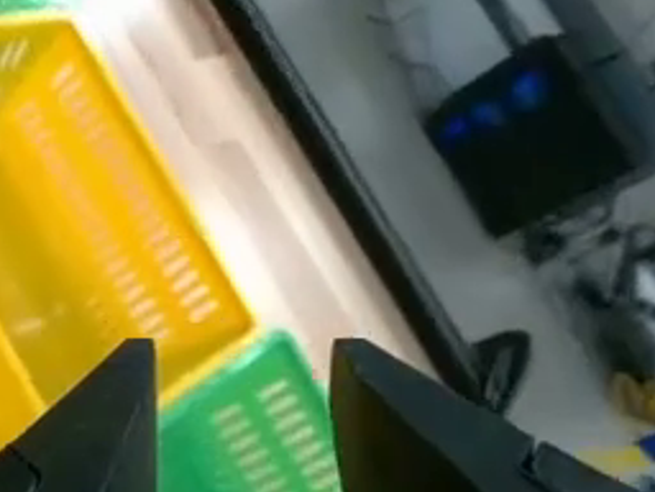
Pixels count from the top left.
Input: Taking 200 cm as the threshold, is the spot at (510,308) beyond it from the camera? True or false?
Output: True
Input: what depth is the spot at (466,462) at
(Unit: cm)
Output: Around 7.4 cm
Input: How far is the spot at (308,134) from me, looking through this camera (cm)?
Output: Around 52.3 cm
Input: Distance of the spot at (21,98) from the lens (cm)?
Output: Around 33.5 cm
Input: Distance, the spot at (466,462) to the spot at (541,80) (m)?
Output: Around 2.679 m
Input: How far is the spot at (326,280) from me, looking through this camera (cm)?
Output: Around 47.9 cm
